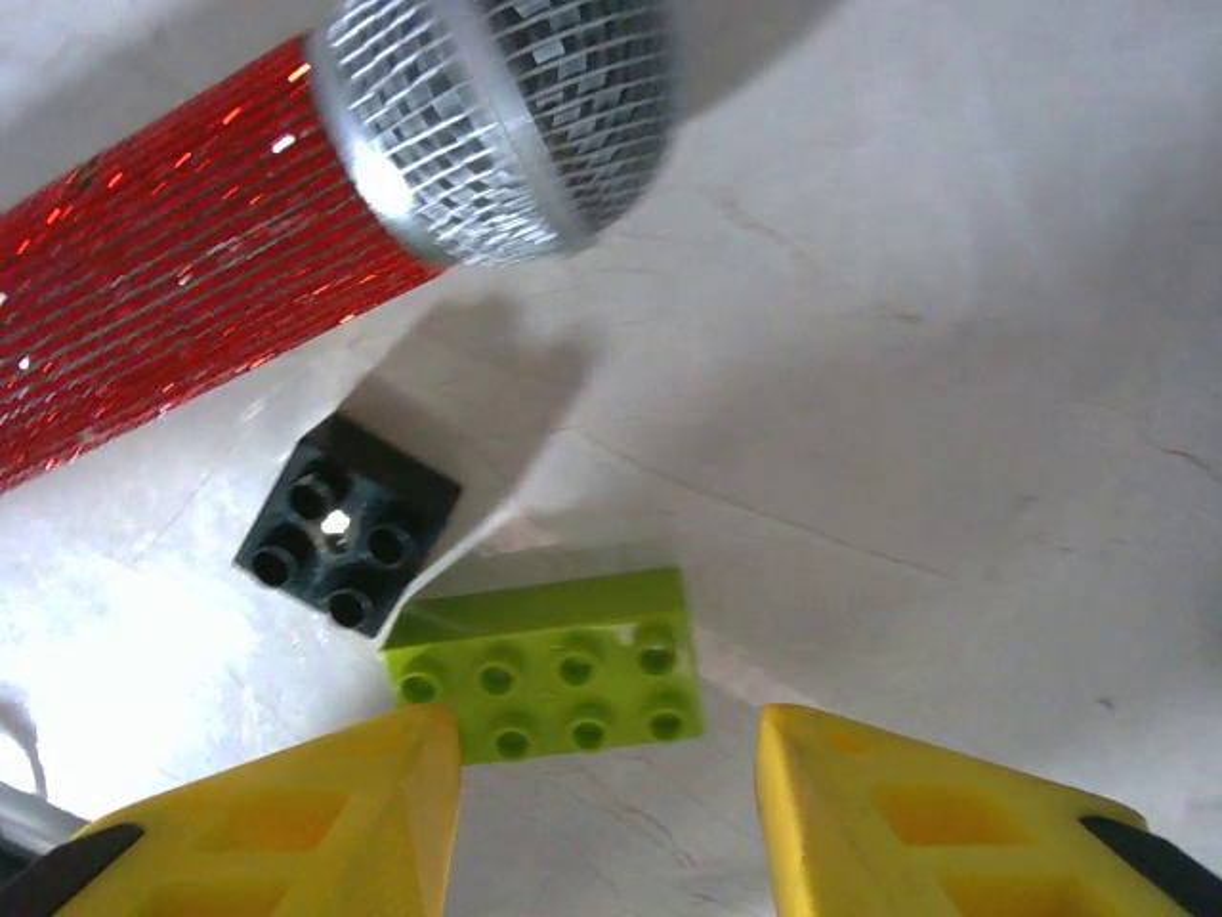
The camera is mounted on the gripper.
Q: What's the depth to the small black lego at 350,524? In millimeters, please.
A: About 143 mm.
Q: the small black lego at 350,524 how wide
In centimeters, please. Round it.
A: About 3 cm.
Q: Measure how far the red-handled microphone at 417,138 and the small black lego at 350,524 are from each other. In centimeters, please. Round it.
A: About 8 cm.
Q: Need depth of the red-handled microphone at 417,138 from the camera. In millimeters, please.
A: About 94 mm.
